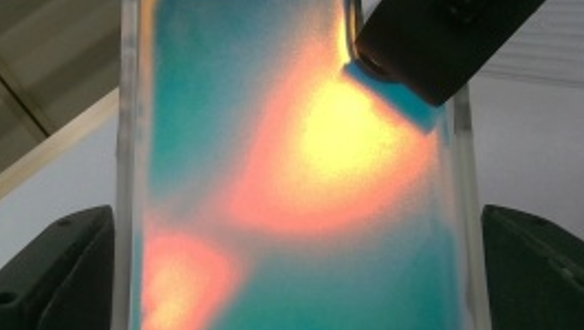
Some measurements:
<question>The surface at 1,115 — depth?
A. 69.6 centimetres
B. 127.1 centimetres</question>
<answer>B</answer>
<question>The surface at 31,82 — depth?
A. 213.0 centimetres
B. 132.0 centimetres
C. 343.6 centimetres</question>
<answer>B</answer>
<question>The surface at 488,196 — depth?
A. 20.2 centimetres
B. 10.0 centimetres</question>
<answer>A</answer>
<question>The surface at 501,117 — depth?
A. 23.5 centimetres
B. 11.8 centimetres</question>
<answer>A</answer>
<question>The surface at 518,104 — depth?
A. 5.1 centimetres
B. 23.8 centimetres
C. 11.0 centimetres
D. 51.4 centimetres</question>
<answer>B</answer>
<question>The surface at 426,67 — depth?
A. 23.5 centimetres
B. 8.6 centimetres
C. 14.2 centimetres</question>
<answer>B</answer>
